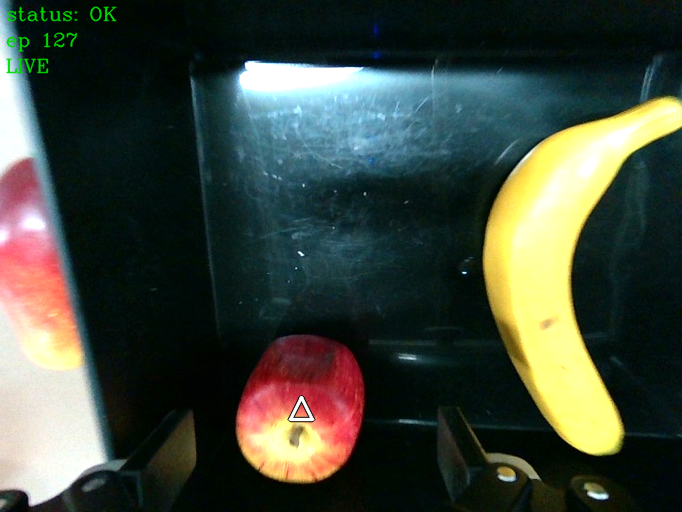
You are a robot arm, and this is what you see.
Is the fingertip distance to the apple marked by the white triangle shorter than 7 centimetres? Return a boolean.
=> True
